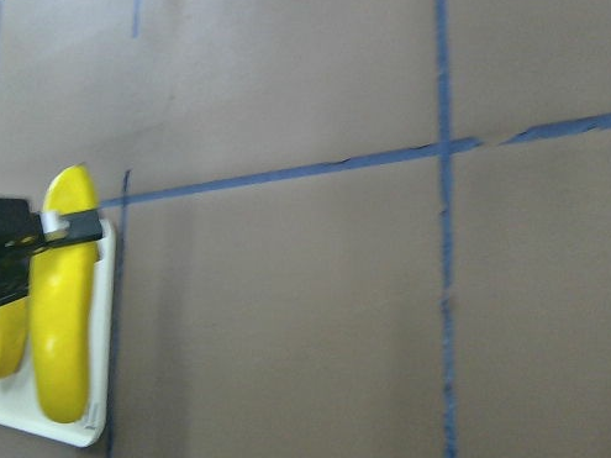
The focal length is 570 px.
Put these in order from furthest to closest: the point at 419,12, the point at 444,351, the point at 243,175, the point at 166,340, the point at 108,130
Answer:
the point at 108,130, the point at 166,340, the point at 243,175, the point at 419,12, the point at 444,351

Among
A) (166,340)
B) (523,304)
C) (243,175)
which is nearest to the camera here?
(523,304)

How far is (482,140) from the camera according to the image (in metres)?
0.420

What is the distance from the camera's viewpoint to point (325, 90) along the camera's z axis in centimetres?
51.0

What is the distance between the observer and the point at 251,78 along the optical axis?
1.860 feet

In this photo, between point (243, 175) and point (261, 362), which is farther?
point (243, 175)

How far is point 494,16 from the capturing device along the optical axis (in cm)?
42.4

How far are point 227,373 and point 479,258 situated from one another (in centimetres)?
26.4

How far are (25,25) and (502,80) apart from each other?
78.7 centimetres

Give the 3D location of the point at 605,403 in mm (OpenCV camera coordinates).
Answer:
(181, 105, 360)

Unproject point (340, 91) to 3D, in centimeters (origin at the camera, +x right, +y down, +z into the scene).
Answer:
(3.0, -12.0, 49.9)

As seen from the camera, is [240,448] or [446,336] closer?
[446,336]

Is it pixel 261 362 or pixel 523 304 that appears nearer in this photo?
pixel 523 304

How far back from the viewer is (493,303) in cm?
40.4

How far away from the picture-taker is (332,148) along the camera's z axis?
49.9cm

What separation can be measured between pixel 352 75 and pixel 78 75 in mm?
456

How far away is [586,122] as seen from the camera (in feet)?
1.246

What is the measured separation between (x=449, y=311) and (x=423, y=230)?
63 mm

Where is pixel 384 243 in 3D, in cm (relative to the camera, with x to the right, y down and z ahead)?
(6.3, 1.2, 45.9)

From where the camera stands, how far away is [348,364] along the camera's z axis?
0.468 metres

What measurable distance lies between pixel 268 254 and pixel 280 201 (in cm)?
5.1

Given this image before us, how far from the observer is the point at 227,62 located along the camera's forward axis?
589 mm
